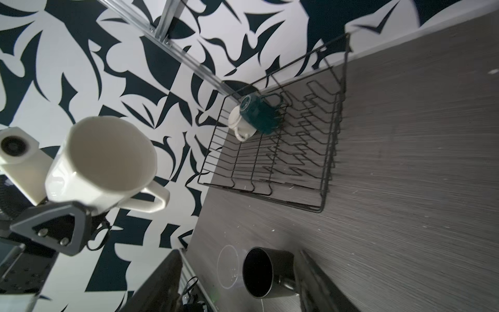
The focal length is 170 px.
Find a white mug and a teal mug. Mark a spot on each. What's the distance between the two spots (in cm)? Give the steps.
White mug: pixel (110, 142), depth ≈ 17.0 cm
Teal mug: pixel (262, 115), depth ≈ 49.1 cm
Offset in the image plane ≈ 21.2 cm
Depth offset = 49.1 - 17.0 = 32.1 cm
Straight-line distance = sqrt(offset in the image plane^2 + depth offset^2) = sqrt(21.2^2 + 32.1^2) = 38.5 cm
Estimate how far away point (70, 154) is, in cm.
15.1
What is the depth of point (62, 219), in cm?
19.1
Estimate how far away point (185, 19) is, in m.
0.579
